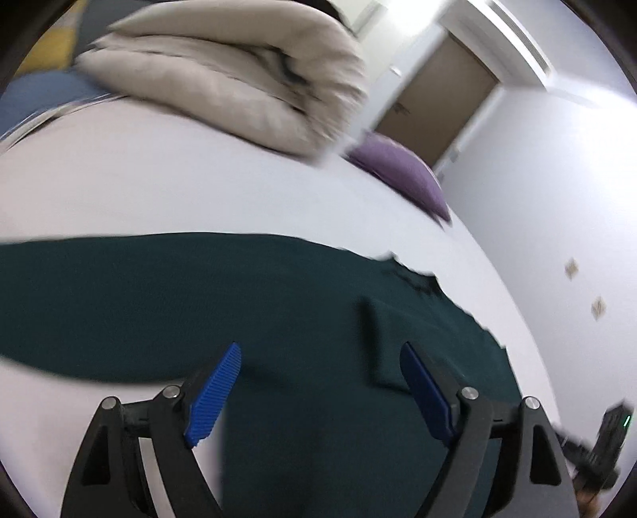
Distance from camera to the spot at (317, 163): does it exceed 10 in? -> Yes.
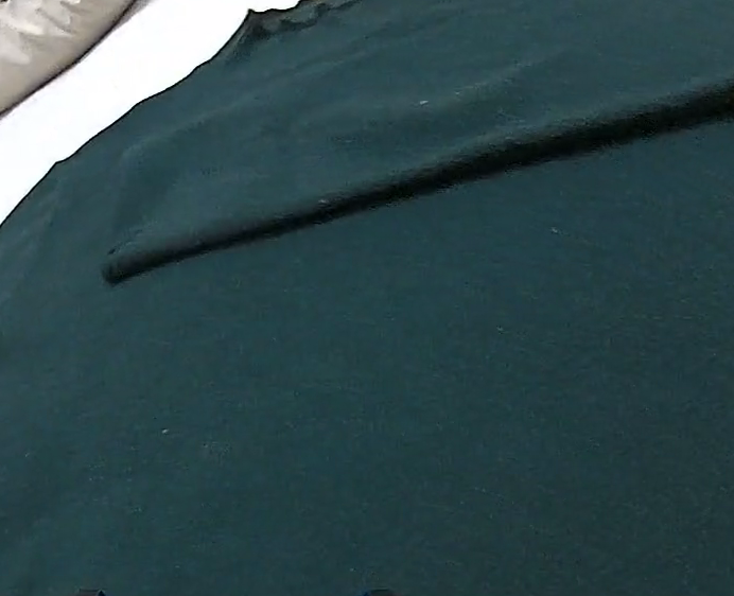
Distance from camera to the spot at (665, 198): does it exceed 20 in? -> No.
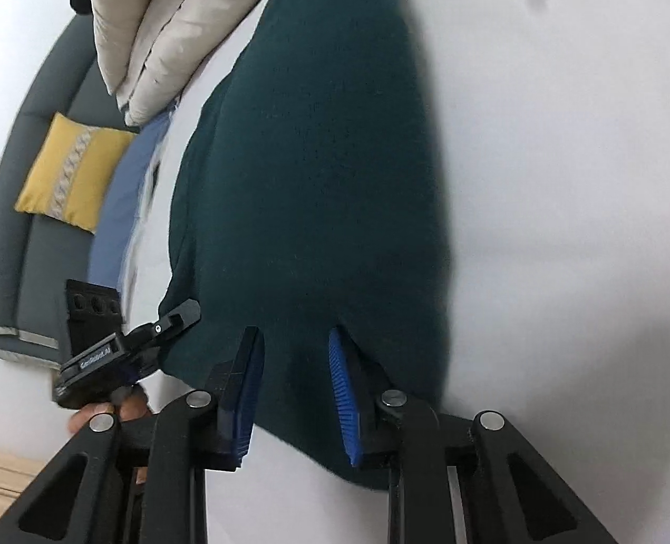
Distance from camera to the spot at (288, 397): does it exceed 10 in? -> No.
